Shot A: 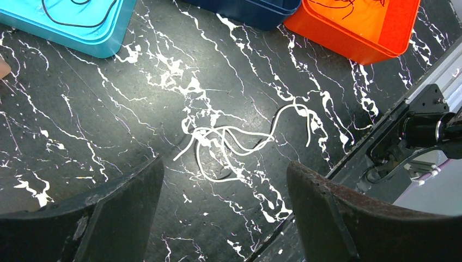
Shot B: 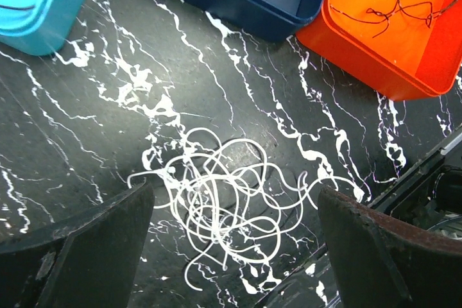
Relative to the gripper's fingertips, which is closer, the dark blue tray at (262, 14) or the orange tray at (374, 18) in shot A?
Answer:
dark blue tray
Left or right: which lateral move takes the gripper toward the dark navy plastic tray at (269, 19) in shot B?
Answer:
right
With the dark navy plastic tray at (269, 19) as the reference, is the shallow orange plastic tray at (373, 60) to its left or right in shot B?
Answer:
right
